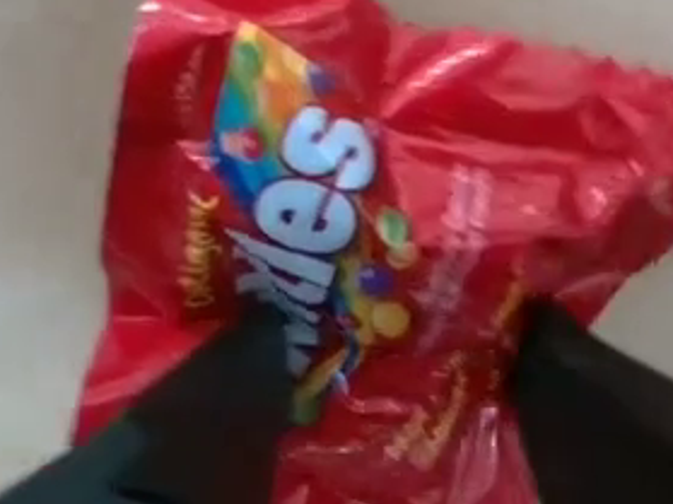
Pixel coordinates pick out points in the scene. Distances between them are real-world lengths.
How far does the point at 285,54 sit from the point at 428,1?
13 millimetres

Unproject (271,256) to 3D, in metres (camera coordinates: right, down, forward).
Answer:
(-0.006, 0.000, 0.076)

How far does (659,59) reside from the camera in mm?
71

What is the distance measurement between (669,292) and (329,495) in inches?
1.70

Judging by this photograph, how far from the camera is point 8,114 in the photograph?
0.07 meters

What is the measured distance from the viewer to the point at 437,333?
0.259 feet

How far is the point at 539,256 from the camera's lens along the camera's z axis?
0.241ft

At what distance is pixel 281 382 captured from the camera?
0.09m

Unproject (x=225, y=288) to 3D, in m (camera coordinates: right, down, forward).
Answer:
(-0.011, 0.004, 0.079)

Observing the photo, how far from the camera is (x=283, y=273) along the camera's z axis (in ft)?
0.25

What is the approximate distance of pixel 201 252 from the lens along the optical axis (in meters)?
0.08

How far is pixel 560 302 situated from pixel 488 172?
19mm

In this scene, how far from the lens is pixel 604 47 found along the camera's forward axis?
7.1 cm

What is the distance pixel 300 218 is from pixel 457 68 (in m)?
0.02

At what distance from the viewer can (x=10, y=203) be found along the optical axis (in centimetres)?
7.5

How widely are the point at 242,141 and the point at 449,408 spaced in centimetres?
3.6

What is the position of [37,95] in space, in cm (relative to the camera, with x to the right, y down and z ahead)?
(-2.7, -1.4, 7.1)
